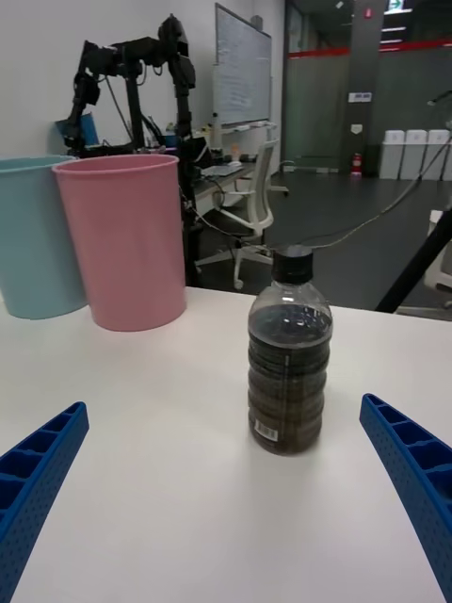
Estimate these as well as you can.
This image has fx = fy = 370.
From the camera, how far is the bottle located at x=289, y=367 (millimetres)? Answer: 285 mm
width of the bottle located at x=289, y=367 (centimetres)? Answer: 6.6 cm
